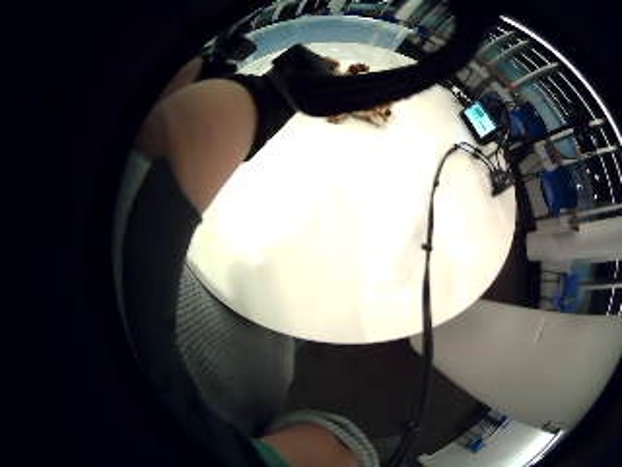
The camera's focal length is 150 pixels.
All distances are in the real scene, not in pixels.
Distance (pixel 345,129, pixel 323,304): 26.2 cm
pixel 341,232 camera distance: 18.1 cm
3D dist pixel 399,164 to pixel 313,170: 12.6 cm
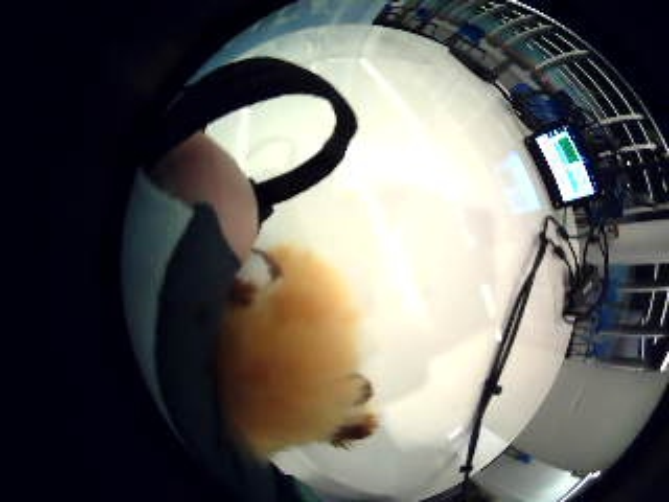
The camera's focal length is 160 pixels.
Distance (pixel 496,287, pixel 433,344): 4.7 cm
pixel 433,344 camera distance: 7.0 cm
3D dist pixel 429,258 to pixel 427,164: 5.5 cm
